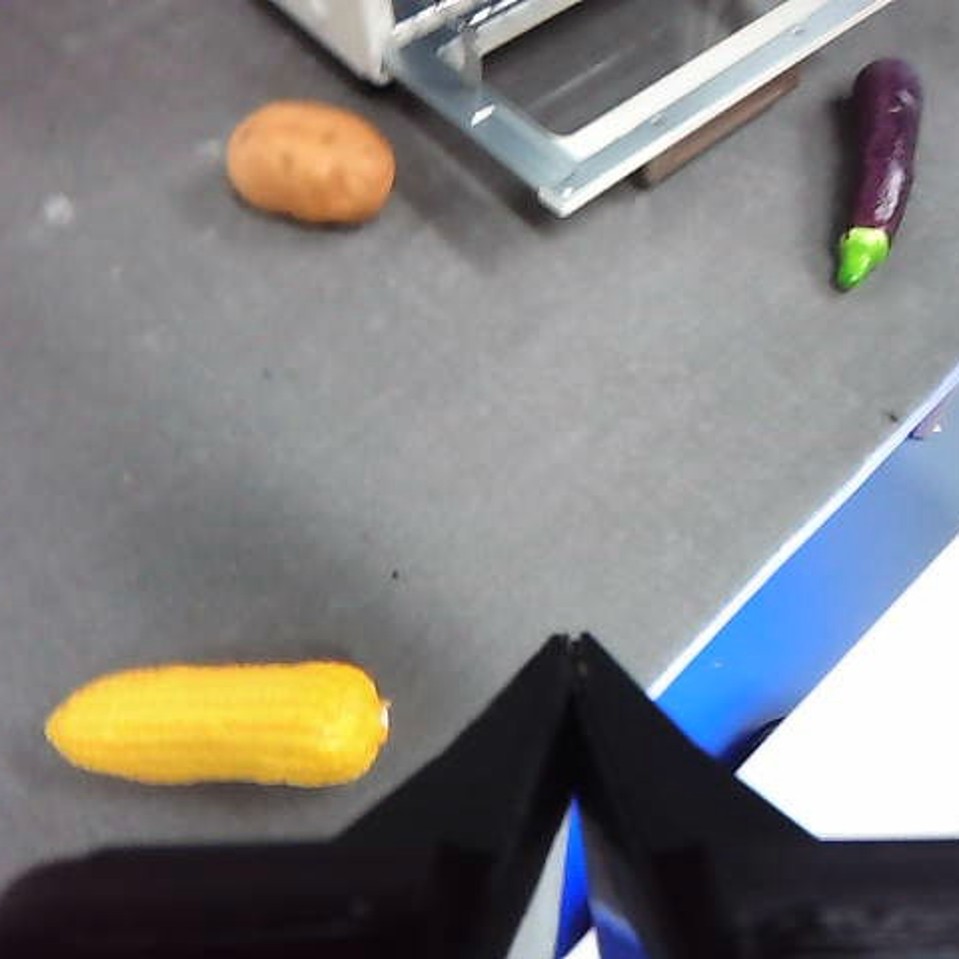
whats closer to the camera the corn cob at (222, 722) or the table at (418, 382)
The corn cob
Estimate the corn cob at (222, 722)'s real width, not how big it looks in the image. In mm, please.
~45 mm
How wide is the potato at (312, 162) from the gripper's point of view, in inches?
~2.5 in
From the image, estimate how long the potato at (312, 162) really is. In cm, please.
~9.0 cm
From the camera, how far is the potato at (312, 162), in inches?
~18.9 in
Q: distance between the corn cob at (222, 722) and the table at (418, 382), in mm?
~199 mm
